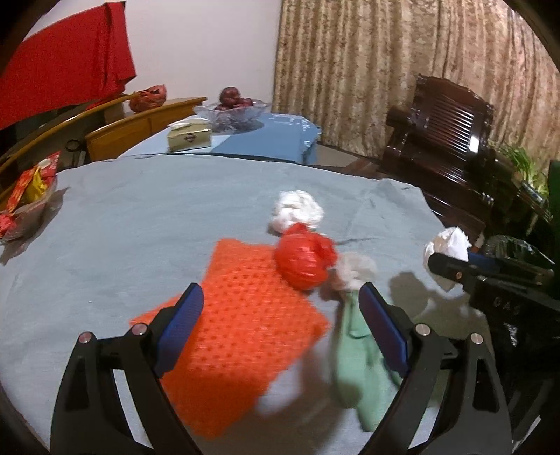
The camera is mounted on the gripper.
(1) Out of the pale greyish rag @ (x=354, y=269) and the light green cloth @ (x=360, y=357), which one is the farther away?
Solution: pale greyish rag
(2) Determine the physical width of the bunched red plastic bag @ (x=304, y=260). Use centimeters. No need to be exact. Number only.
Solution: 5
